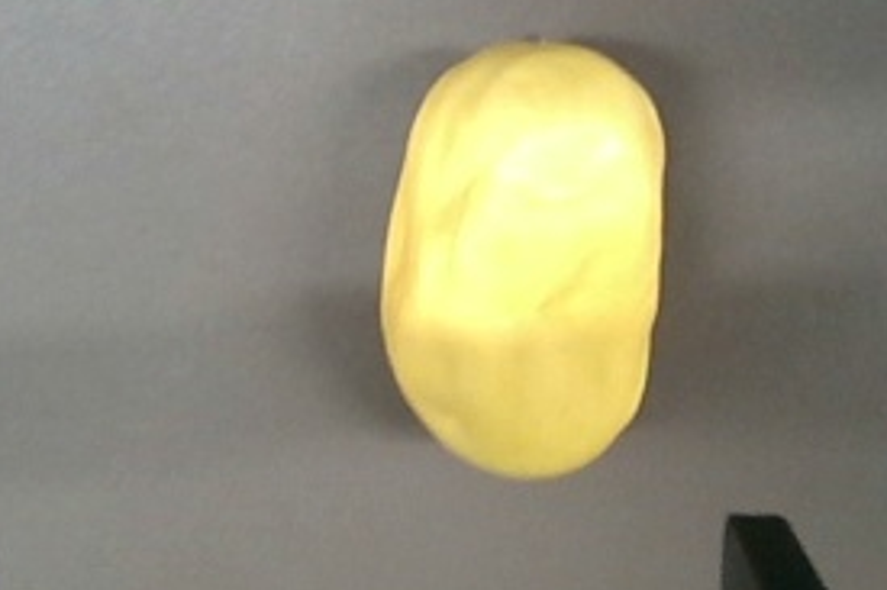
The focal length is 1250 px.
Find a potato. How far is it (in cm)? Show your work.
Position in the image: (524, 259)
Edge pixels: (514, 478), (531, 43)
Size in pixels = √((531 − 514)² + (478 − 43)²) = 435 px
Real size ≈ 8.4 cm
Distance from the camera = focal length × real size / size in pixels = 1250 × 8.4 / 435 = 24.1 cm
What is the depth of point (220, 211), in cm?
29.8
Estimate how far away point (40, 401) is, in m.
0.31
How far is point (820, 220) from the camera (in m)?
0.29
